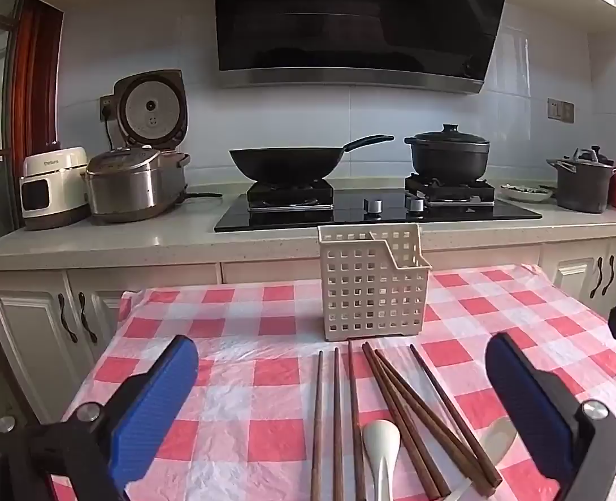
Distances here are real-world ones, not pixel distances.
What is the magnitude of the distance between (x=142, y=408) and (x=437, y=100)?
1325 mm

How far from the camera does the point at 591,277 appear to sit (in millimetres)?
762

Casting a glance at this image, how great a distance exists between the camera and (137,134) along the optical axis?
103.4 centimetres

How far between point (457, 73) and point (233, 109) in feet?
2.568

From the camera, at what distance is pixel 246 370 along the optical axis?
0.420 meters

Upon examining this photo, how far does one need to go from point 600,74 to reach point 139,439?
190.5cm

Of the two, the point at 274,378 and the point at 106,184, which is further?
the point at 106,184

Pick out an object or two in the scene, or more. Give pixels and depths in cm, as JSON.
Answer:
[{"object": "white lattice caddy", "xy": [372, 284], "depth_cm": 44.8}, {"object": "red-and-white checked tablecloth", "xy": [242, 440], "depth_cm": 30.7}, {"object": "brown wooden chopsticks", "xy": [400, 411], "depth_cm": 32.6}]

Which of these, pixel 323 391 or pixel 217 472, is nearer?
pixel 217 472

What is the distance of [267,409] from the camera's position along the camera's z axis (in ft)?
1.150

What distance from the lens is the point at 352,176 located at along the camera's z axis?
3.992 ft

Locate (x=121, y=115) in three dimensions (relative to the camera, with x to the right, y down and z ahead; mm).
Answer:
(-633, -440, 985)

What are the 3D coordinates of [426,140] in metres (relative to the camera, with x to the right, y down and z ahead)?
(0.311, -0.291, 0.853)

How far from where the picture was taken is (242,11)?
0.828 meters

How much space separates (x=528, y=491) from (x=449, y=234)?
1.737 ft

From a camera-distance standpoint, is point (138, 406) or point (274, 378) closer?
point (138, 406)

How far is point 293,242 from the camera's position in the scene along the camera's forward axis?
0.644m

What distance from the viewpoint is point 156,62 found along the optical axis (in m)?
1.035
